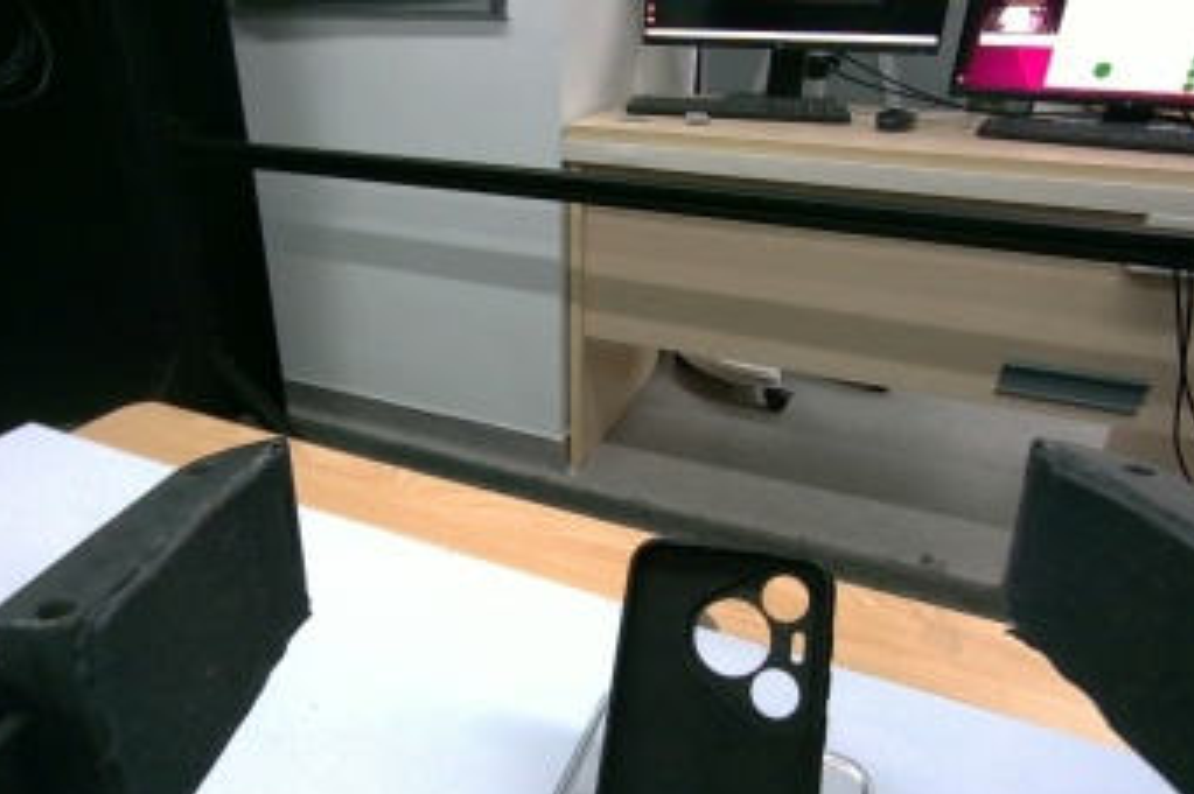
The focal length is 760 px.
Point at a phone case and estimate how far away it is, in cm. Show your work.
Pixel: (712, 711)
Endpoints: (610, 687), (823, 707)
Span in the image = √((823 - 610)² + (707 - 687)²) = 214 px
Actual span ≈ 7.8 cm
Depth = focal length · actual span / span in the image = 760 · 7.8 / 214 = 27.7 cm
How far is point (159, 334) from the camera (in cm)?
156.1
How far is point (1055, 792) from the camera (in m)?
0.336
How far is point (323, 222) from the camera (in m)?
1.696
